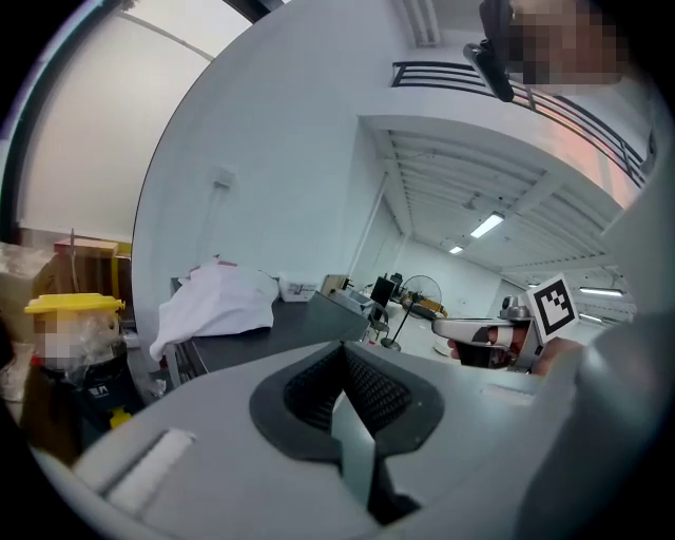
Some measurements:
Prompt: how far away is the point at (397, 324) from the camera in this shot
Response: About 12.4 feet.

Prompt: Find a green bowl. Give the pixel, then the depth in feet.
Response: I can't find the green bowl in this picture.

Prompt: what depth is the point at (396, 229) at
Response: About 15.3 feet.

